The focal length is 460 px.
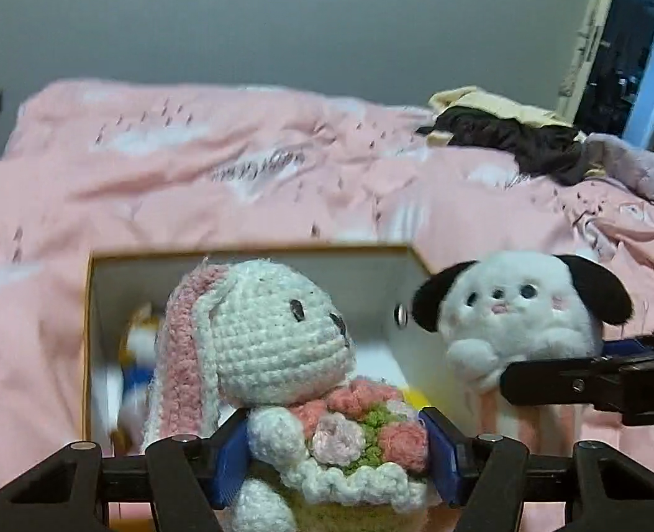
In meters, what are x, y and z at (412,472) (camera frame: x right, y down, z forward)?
(0.023, 0.055, 0.114)

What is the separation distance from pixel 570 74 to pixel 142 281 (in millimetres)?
2117

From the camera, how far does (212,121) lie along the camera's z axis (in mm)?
771

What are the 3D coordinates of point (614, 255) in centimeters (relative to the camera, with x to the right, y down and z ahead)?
(43.9, -2.6, 60.9)

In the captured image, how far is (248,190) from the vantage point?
67.0cm

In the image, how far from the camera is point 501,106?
3.501 ft

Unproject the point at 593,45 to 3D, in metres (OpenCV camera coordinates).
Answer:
(1.159, -1.010, 1.626)

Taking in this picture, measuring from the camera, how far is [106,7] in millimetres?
1337

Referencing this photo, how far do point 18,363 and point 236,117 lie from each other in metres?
0.613

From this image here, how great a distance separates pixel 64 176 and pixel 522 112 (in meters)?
1.012

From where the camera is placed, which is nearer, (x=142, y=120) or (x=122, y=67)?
(x=142, y=120)

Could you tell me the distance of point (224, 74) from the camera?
158.6 cm

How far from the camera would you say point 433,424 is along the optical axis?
120 mm

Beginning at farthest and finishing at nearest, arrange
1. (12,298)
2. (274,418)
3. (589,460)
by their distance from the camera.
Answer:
(12,298), (274,418), (589,460)

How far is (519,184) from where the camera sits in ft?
2.566

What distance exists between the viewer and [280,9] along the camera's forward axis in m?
1.503

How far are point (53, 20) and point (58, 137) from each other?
3.360ft

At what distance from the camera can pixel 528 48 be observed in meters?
1.794

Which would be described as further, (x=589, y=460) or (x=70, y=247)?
(x=70, y=247)

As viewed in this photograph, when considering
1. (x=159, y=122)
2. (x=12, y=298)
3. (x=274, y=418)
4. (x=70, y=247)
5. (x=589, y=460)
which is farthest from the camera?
(x=159, y=122)

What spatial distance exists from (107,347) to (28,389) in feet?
0.336

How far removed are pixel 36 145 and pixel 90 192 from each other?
0.275 m

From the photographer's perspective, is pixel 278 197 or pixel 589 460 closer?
pixel 589 460
